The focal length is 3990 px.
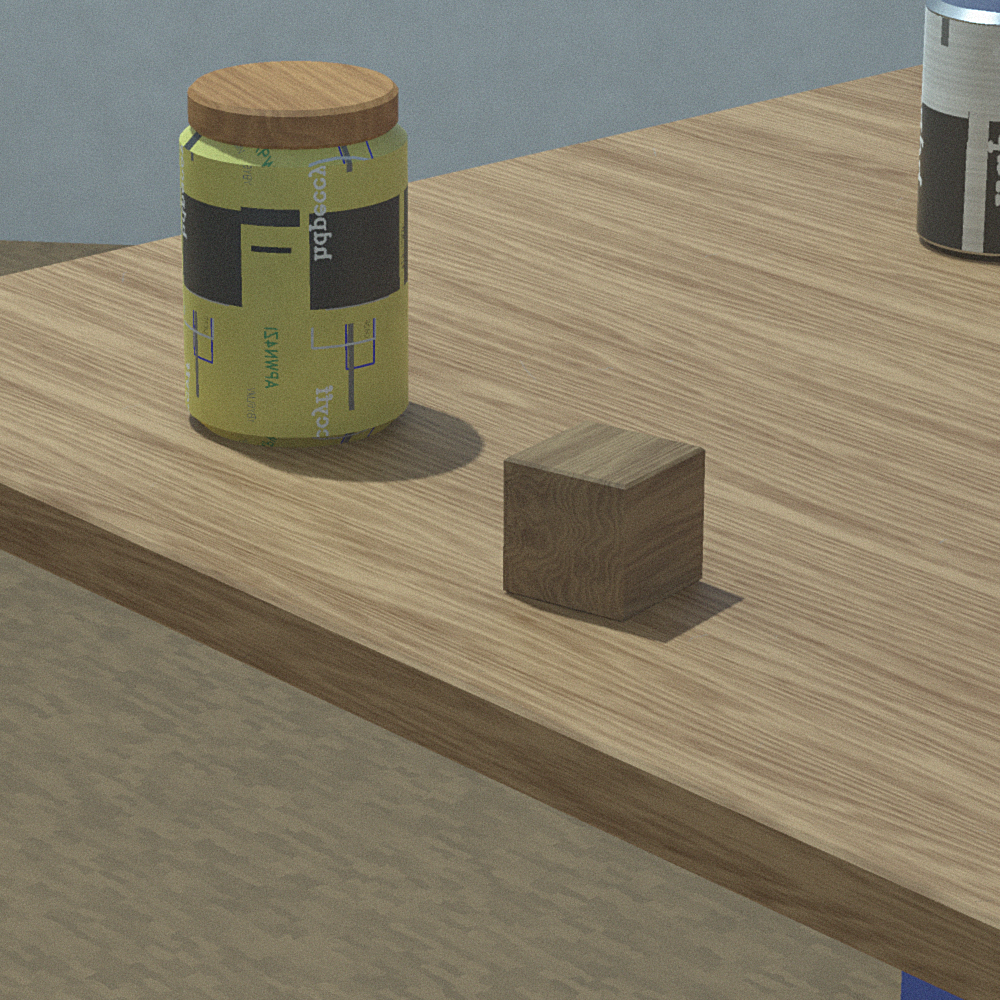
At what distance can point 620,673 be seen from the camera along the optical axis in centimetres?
129.2

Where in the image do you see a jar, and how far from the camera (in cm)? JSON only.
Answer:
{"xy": [295, 253], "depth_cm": 146.5}

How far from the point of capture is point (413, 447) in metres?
1.498

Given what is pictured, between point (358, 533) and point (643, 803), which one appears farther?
point (358, 533)

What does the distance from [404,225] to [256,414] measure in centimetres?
9.0

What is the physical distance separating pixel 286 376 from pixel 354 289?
1.62 inches

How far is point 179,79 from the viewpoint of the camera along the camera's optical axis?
4834 millimetres

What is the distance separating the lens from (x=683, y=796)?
3.979ft

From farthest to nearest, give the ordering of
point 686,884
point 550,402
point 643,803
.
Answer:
point 686,884, point 550,402, point 643,803

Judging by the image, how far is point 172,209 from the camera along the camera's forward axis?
489.2 centimetres

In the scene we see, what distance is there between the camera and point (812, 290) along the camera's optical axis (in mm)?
1689

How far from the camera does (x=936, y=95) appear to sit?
67.66 inches

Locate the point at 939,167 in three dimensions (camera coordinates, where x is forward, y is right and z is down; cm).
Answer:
(172.6, 19.0, -14.4)

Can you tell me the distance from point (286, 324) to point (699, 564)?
203mm

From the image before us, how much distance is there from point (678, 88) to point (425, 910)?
1.813m

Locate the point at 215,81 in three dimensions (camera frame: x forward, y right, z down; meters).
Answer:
(1.491, -0.106, -0.157)

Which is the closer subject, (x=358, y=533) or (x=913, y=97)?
(x=358, y=533)

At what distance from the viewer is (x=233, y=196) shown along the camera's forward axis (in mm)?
1463
